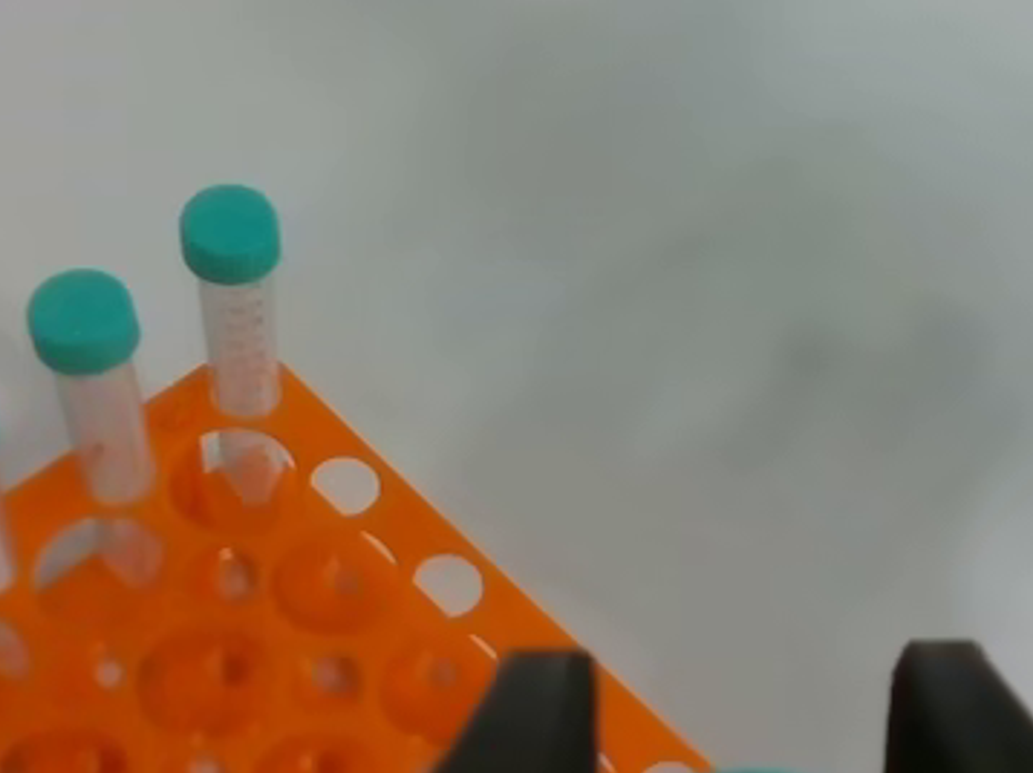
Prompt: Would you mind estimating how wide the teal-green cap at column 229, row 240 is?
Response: 1.9 cm

